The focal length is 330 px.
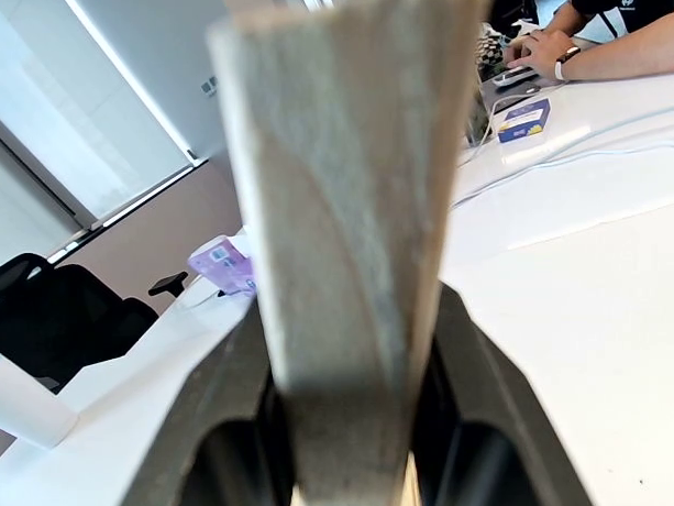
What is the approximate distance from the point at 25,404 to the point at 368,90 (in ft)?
2.611

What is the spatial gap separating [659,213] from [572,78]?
52.1cm

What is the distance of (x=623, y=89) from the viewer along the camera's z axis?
1.862ft

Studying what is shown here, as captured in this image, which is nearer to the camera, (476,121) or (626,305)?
(626,305)

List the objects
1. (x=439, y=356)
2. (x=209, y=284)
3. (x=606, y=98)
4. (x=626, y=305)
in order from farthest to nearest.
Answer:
(x=209, y=284) > (x=606, y=98) > (x=626, y=305) > (x=439, y=356)

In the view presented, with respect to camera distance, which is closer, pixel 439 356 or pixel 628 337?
pixel 439 356

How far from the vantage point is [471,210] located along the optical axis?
20.23 inches

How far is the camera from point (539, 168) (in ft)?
1.672

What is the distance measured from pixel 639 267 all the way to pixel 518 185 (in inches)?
9.56

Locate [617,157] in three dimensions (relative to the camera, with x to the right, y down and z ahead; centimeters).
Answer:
(36.5, -12.4, 43.1)

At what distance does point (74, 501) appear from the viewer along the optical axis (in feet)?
1.436

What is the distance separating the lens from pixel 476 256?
41.7 cm

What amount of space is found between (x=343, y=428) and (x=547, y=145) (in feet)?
2.092

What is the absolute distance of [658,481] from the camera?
6.79 inches

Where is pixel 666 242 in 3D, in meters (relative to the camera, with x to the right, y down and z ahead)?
(0.299, -0.009, 0.293)

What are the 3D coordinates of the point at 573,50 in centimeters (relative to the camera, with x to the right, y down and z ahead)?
(50.8, -43.6, 72.2)

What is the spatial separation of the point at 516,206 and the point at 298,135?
1.607 ft

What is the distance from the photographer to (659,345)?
0.753 feet

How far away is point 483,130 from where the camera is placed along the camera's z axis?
2.227 ft

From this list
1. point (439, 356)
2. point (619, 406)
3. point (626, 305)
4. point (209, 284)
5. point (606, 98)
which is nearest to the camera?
point (439, 356)

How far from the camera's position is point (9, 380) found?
556 millimetres

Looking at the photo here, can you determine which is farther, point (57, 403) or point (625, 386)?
point (57, 403)

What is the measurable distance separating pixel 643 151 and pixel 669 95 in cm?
16.6
